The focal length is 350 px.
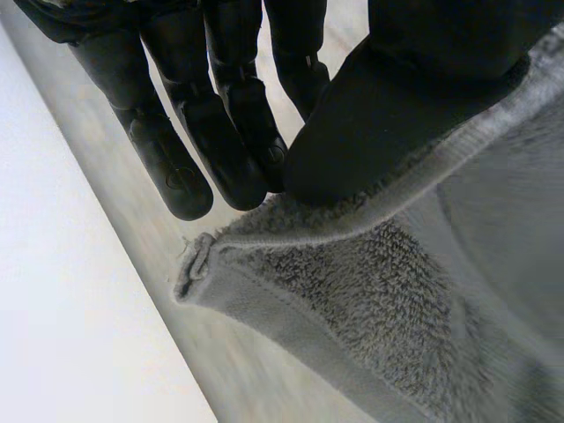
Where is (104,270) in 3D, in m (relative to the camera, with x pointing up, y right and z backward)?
(-0.097, -0.312, -0.601)

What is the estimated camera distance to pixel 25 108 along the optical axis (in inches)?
27.85

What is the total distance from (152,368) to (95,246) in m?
0.243

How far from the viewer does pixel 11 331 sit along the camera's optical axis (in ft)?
1.531

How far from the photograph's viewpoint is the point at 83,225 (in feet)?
2.073

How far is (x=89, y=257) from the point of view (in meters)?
0.600

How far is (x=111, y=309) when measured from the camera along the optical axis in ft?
1.850

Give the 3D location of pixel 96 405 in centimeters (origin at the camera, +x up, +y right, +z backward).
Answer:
(-26.1, -25.4, -46.7)

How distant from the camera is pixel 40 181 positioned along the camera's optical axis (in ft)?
2.075

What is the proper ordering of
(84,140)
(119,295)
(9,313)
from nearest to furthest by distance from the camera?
(9,313), (119,295), (84,140)

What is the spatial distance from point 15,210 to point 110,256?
6.51 inches

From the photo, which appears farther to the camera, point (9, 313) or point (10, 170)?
point (10, 170)

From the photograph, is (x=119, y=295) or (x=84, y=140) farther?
(x=84, y=140)

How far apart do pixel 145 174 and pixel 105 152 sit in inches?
4.41

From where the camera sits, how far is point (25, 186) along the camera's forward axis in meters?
0.608

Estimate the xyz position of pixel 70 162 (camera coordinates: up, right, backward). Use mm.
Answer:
(106, -434, -699)

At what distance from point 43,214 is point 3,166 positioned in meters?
0.113

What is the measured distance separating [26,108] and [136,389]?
606 mm

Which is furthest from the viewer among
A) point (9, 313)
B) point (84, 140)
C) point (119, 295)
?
point (84, 140)

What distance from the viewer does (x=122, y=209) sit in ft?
2.204

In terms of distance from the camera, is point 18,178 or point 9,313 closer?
point 9,313

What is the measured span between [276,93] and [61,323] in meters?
0.520

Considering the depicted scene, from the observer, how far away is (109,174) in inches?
27.31
